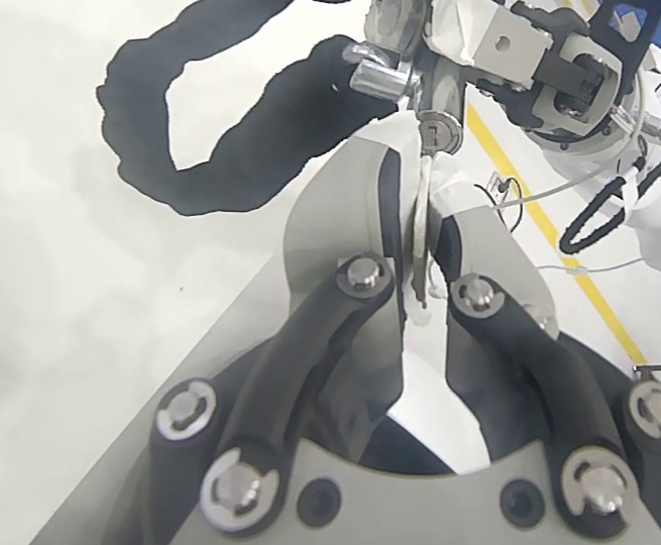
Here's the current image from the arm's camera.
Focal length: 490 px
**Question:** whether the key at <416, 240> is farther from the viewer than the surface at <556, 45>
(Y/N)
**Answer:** N

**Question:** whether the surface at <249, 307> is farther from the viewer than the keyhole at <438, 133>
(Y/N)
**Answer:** Y

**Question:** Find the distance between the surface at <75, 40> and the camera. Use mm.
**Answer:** It's about 385 mm away.

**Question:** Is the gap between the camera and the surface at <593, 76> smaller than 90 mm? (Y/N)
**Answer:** N

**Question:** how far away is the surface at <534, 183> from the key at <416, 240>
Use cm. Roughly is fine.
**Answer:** Straight line: 203 cm.

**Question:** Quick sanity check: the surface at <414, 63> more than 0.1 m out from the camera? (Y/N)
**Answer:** Y

